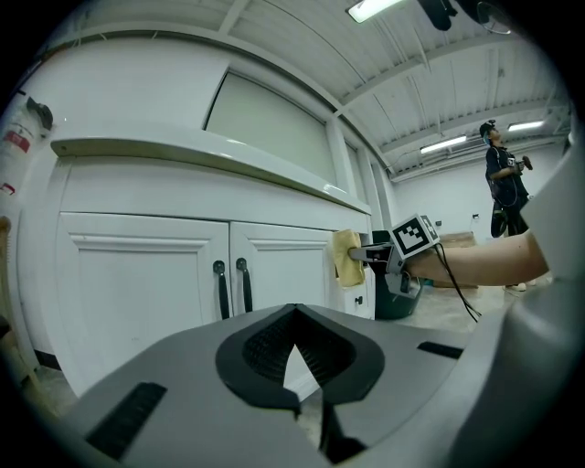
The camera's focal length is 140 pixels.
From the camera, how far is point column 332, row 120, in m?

Its depth is about 1.86 meters.

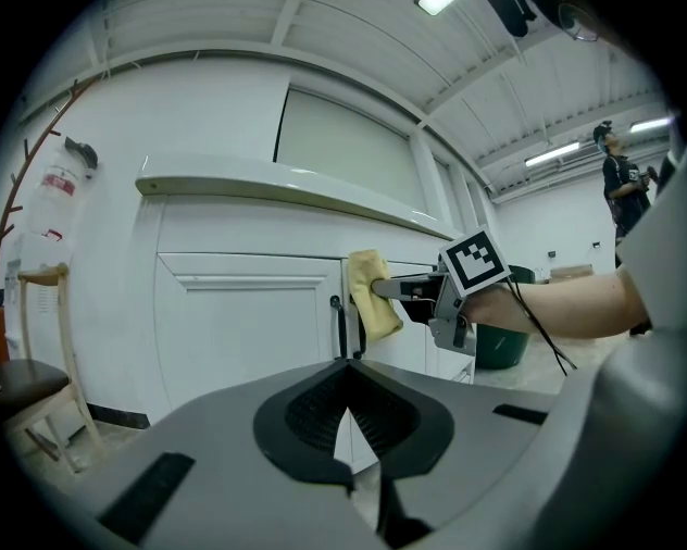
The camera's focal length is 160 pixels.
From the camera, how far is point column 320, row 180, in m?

Its depth is about 0.26 meters.

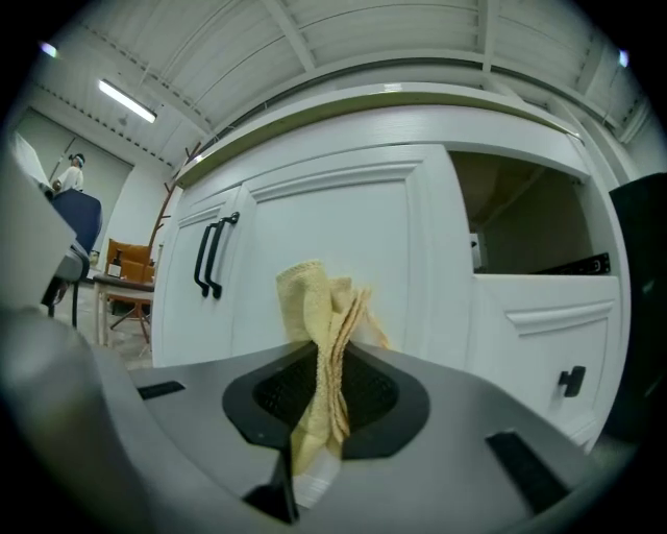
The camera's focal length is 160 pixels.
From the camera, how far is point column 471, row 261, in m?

Its depth is about 0.11 meters.

